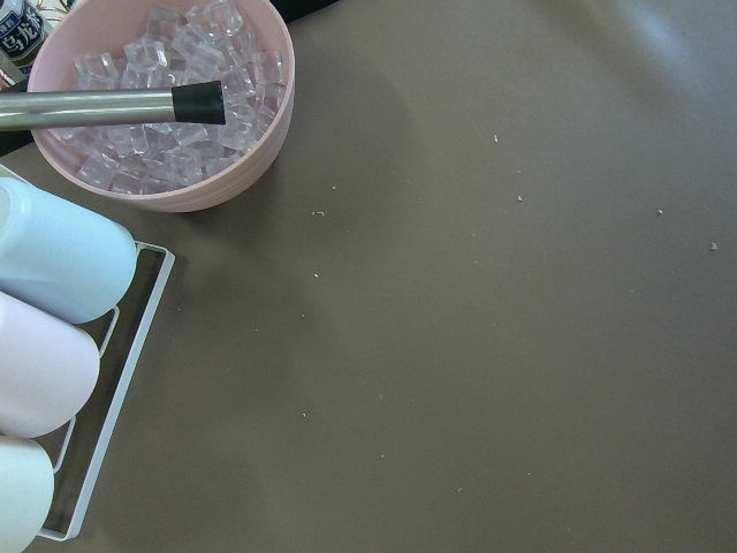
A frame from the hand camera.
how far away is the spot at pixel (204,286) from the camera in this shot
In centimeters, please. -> 44.2 cm from the camera.
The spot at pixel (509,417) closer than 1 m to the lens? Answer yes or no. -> Yes.
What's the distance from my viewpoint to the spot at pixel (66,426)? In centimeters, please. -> About 40.9 cm from the camera.
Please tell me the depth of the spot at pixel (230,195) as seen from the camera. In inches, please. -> It's roughly 16.3 in from the lens.
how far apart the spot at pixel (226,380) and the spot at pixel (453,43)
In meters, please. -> Around 0.362 m, point to point.
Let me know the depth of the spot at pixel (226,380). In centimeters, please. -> About 41.9 cm from the camera.
